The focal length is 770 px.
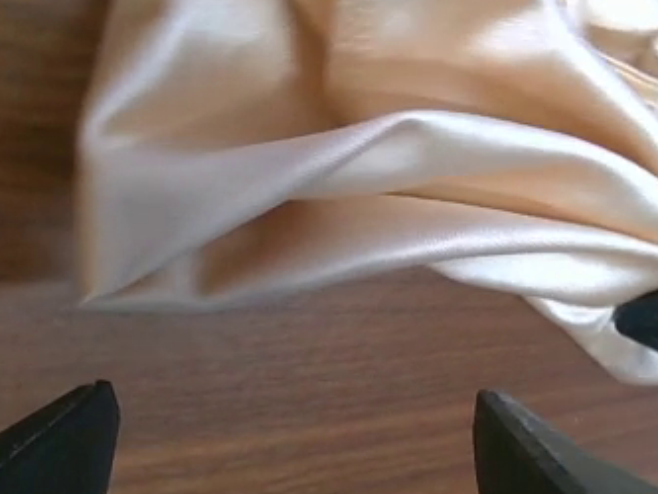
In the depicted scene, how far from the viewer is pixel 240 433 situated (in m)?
0.217

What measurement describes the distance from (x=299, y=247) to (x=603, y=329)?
0.124 meters

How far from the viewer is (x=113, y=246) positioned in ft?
0.504

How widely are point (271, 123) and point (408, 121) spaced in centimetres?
3.3

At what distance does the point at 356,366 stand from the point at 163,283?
78 millimetres

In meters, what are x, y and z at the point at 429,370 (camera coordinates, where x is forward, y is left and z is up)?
(0.235, -0.031, -0.038)

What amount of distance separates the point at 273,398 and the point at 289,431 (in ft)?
0.049

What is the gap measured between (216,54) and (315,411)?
110mm

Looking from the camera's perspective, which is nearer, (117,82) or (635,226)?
(117,82)

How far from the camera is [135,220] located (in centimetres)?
15.4

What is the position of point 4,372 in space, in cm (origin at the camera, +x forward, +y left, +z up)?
(18.0, 7.6, -3.0)

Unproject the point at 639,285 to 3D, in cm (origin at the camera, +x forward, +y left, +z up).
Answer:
(21.9, -8.9, -1.1)

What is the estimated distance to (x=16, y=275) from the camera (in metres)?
0.170

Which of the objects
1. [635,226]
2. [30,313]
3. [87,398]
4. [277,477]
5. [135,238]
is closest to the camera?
[87,398]

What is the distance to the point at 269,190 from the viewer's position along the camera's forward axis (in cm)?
15.5

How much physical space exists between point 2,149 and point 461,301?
131mm

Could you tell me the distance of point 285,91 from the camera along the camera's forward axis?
0.174m

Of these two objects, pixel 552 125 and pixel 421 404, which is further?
pixel 421 404

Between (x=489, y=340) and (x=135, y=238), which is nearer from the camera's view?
(x=135, y=238)

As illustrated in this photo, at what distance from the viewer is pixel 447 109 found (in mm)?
180

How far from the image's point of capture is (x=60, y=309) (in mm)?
178

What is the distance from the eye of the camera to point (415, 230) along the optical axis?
0.171 metres

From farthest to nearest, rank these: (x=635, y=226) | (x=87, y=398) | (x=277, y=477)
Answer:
(x=277, y=477) → (x=635, y=226) → (x=87, y=398)
